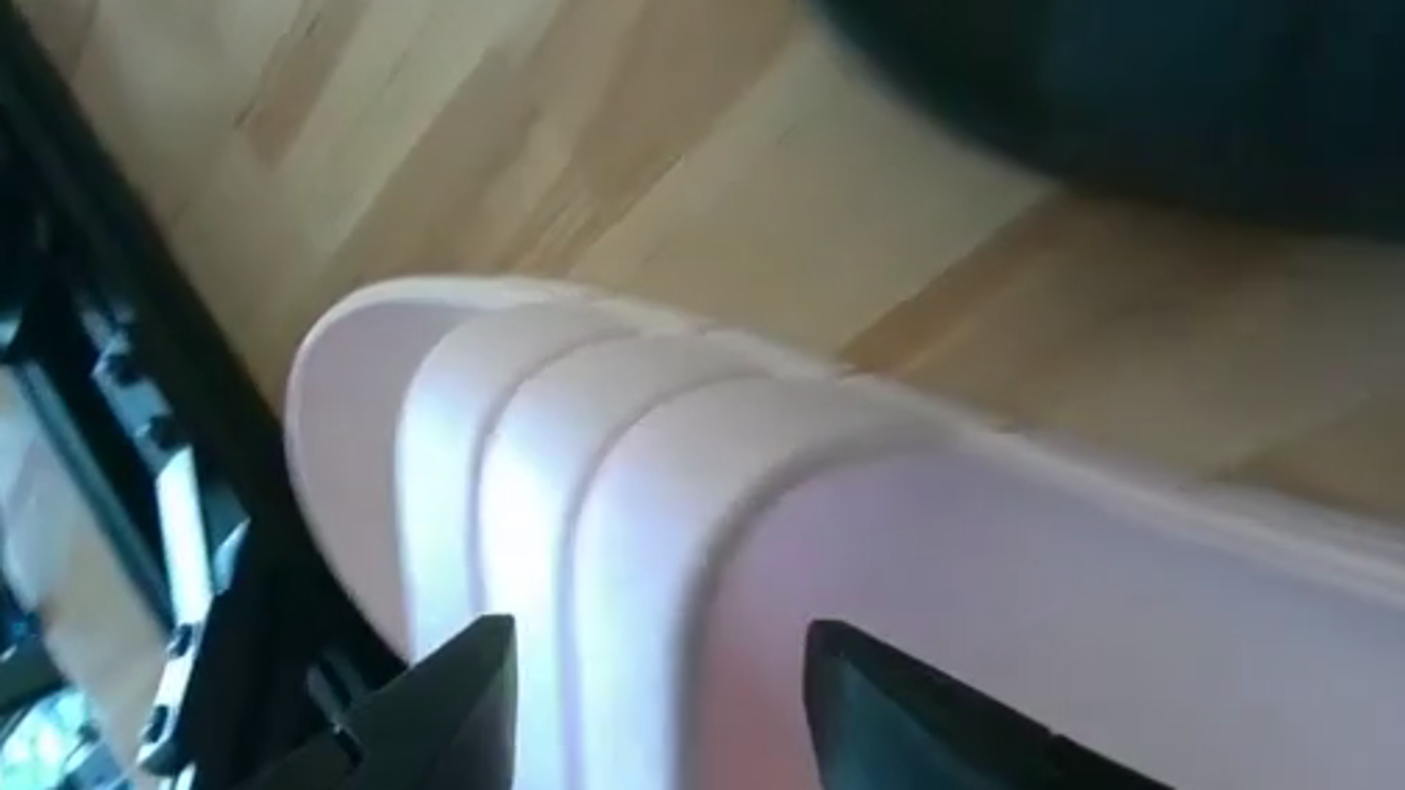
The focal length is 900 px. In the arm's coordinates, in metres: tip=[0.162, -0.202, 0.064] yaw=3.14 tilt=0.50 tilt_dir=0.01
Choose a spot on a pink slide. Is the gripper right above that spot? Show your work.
Pink slide: pixel (588, 465)
Where the gripper would land: (666, 652)
Gap right in the image ≈ -0.016 m
Gap up in the image ≈ 0.019 m
Image right, in the arm's axes = (cos(yaw), sin(yaw)) = (cos(3.14), sin(3.14)) = (-1.000, 0.002)
Image up, in the arm's axes = (-sin(yaw), cos(yaw)) = (-0.002, -1.000)
Move = gap right · image right + gap up · image up = -0.016 · (-1.000, 0.002) + 0.019 · (-0.002, -1.000) = (0.016, -0.019) m
Goal = tip + move = (0.162, -0.202) + (0.016, -0.019) = (0.178, -0.221) m
Distance to move = √(0.016² + (-0.019)²) = 0.025 m
Lined up (within 0.02 m)? 0.025 ≥ 0.02, so no
